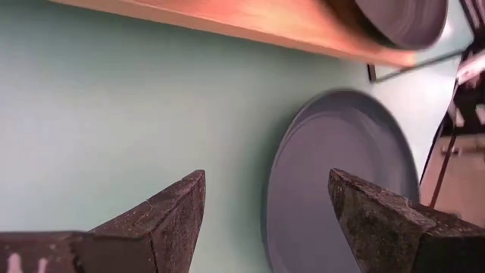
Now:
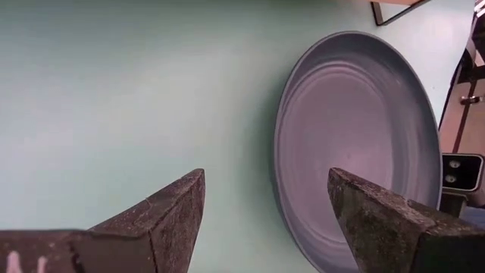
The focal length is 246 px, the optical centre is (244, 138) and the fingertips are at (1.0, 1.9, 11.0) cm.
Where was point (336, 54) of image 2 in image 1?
[334, 106]
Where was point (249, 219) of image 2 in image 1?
[236, 258]
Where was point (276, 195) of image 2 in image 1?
[263, 232]
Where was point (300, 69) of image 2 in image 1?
[302, 114]
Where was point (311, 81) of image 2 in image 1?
[309, 126]
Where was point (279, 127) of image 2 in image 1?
[277, 159]
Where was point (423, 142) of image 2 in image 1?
[405, 191]
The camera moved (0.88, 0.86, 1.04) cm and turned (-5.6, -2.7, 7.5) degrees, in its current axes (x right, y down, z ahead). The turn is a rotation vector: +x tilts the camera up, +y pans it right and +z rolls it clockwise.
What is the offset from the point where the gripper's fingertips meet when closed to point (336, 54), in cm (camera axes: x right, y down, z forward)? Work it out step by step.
In image 1: (334, 106)
Lens distortion: small
With the camera's turn undone = (334, 106) rotated by (5.6, 2.7, -7.5) degrees = (343, 68)
Parallax in y = 68 − 54 = 14 px
Pixels from centre = 68 − 138 = -70 px
Depth = (focal length × move down − pixels from centre × move ahead) ÷ parallax = (246 × 0.86 − (-70) × 1.04) ÷ 14 = (211.56 − (-72.8)) ÷ 14 = 284.36 ÷ 14 = 20.3 cm
Right of the camera = (x − centre x) × depth ÷ focal length = (336 − 244) × 20.3 ÷ 246 = 7.6 cm
Down from the camera = (y − centre y) × depth ÷ focal length = (54 − 138) × 20.3 ÷ 246 = -6.9 cm
Offset = (right, down, depth) − fingertips = (7.6, -6.9, 20.3) − (1.0, 1.9, 11.0) = (6.6, -8.8, 9.3) cm
Between the fingers? no
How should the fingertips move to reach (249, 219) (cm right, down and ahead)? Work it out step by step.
In image 1: (236, 258)
Lens distortion: small
With the camera's turn undone = (236, 258) rotated by (5.6, 2.7, -7.5) degrees = (261, 229)
Parallax in x = 261 − 249 = 12 px
Pixels from centre = 261 − 244 = 17 px
Depth = (focal length × move right − pixels from centre × move ahead) ÷ parallax = (246 × 0.88 − 17 × 1.04) ÷ 12 = (216.48 − 17.68) ÷ 12 = 198.8 ÷ 12 = 16.6 cm
Right of the camera = (x − centre x) × depth ÷ focal length = (249 − 244) × 16.6 ÷ 246 = 0.3 cm
Down from the camera = (y − centre y) × depth ÷ focal length = (219 − 138) × 16.6 ÷ 246 = 5.5 cm
Offset = (right, down, depth) − fingertips = (0.3, 5.5, 16.6) − (1.0, 1.9, 11.0) = (-0.7, 3.6, 5.6) cm
Between the fingers? no
